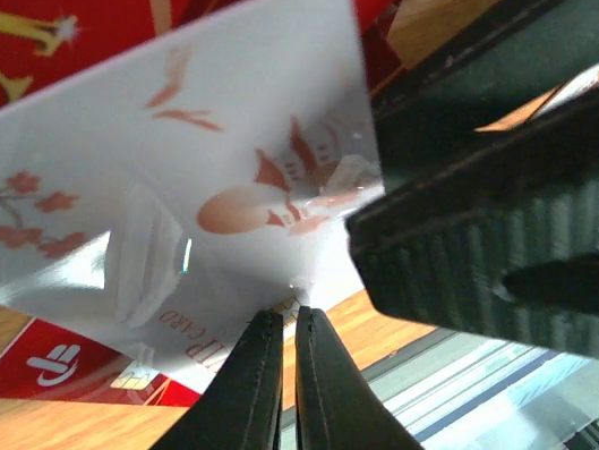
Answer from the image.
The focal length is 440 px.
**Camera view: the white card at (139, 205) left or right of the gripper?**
left

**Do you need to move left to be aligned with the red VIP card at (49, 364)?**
yes

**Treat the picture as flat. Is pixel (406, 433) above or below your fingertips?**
below

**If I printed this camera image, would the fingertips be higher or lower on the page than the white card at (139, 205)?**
lower

